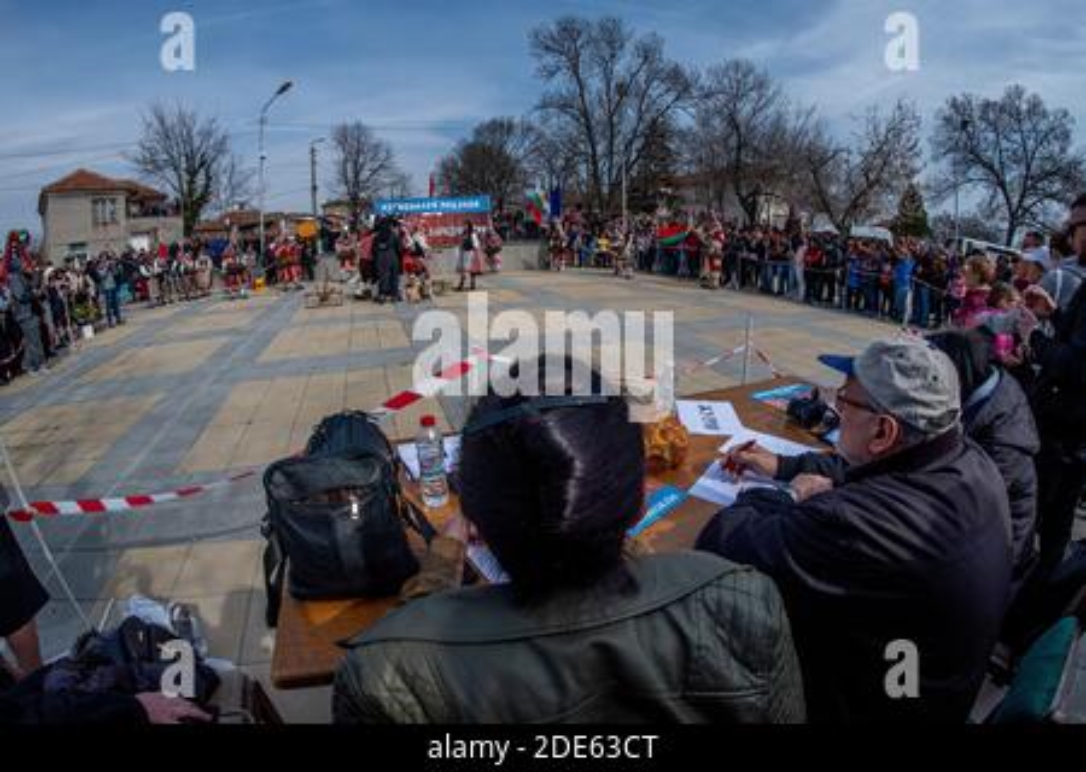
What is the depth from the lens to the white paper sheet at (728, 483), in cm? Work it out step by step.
Edge pixels: (689, 493), (779, 483)
Actual size across the line of sight ≈ 37.0 cm
Size in pixels = √((779 − 689)² + (493 − 483)²) = 91 px
Focal length ≈ 660 px
Distance = focal length × actual size ÷ size in pixels = 660 × 37.0 ÷ 91 = 268.4 cm
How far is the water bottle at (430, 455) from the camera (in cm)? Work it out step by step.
Edge pixels: (426, 414), (436, 508)
Actual size across the line of sight ≈ 38.8 cm
Size in pixels = √((436 − 426)² + (508 − 414)²) = 95 px
Distance = focal length × actual size ÷ size in pixels = 660 × 38.8 ÷ 95 = 269.6 cm
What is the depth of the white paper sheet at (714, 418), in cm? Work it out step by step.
Edge pixels: (677, 416), (740, 419)
Actual size across the line of sight ≈ 33.5 cm
Size in pixels = √((740 − 677)² + (419 − 416)²) = 63 px
Distance = focal length × actual size ÷ size in pixels = 660 × 33.5 ÷ 63 = 351.0 cm
